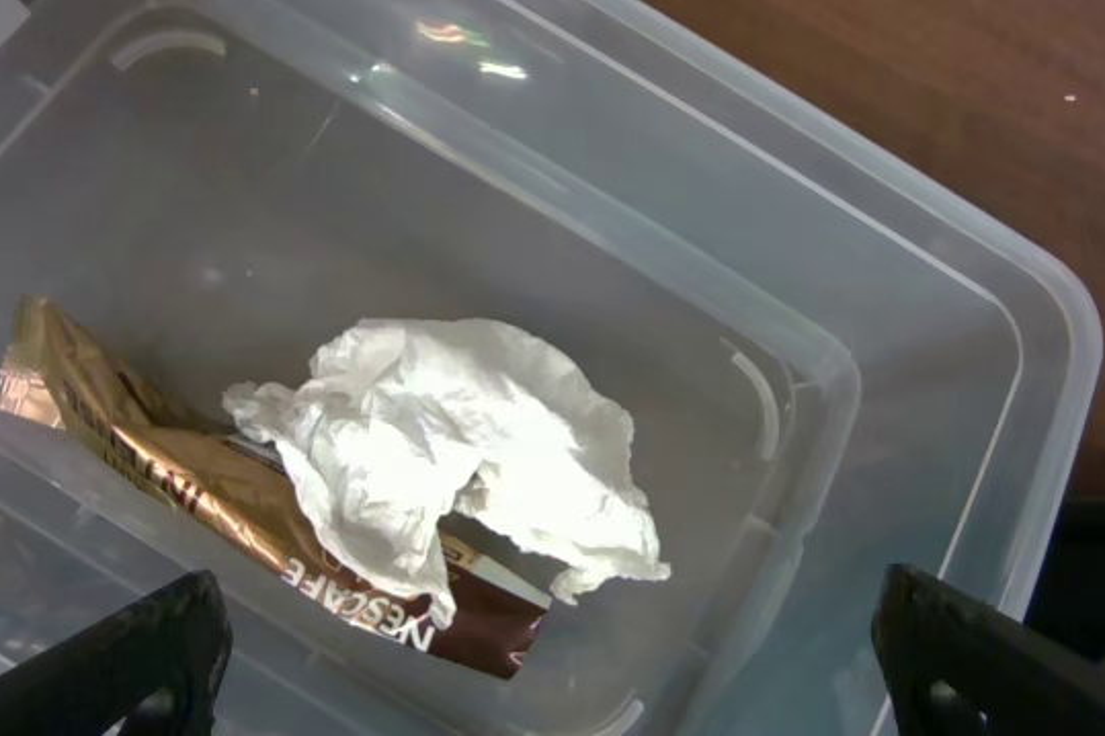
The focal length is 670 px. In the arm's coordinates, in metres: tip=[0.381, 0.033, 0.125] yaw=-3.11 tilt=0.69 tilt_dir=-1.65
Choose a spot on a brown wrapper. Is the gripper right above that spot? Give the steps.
Brown wrapper: pixel (70, 388)
Spot straight below the gripper: (520, 561)
Gap right in the picture ≈ -0.129 m
Gap up in the picture ≈ 0.047 m
Picture right, in the arm's axes = (cos(yaw), sin(yaw)) = (cos(-3.11), sin(-3.11)) = (-1.000, -0.032)
Picture up, in the arm's axes = (-sin(yaw), cos(yaw)) = (0.032, -1.000)
Move = gap right × picture right + gap up × picture up = -0.129 × (-1.000, -0.032) + 0.047 × (0.032, -1.000) = (0.131, -0.043) m
New position = tip + move = (0.381, 0.033) + (0.131, -0.043) = (0.512, -0.010) m
Distance to move = √(0.131² + (-0.043)²) = 0.138 m
Lined up (within 0.02 m)? 0.138 ≥ 0.02, so no
